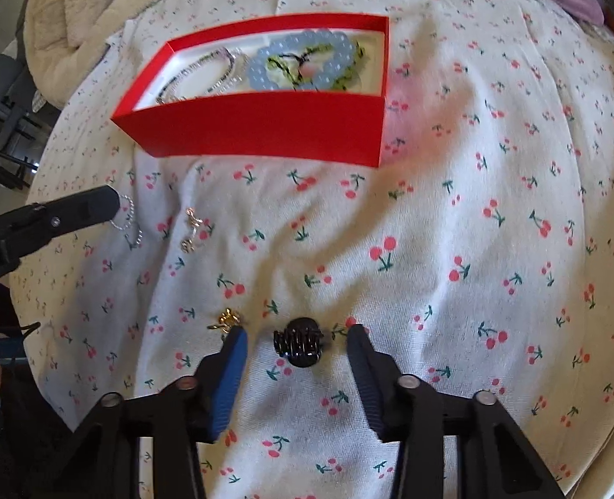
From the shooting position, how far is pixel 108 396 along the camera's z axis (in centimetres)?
5.9

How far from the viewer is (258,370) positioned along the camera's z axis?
0.422 ft

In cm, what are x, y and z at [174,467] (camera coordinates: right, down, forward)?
(-3.0, 5.0, 4.1)

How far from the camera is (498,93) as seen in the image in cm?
13.8

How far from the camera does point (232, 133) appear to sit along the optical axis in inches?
5.61

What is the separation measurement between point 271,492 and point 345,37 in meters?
0.27

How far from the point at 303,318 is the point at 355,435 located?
0.07 metres

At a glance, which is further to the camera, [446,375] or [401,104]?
[401,104]

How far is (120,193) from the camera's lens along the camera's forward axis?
0.18 m

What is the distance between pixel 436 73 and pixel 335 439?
0.785ft

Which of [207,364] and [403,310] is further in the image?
[403,310]

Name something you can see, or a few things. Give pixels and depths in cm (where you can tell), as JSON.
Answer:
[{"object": "thin silver bead chain", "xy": [128, 223]}, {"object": "cream blanket", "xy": [75, 22]}, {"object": "gold earring", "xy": [227, 320]}, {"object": "red box", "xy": [262, 124], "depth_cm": 13.1}, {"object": "silver earring", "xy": [195, 224], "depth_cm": 16.1}]

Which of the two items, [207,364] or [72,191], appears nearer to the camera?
[207,364]

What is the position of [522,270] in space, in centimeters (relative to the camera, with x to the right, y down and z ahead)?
(12.1, 1.0, 11.4)

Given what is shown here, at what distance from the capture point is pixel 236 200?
0.16 metres

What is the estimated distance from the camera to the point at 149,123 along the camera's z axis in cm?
13.9

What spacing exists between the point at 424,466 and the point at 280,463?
0.10 m

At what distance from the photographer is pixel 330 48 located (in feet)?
0.45
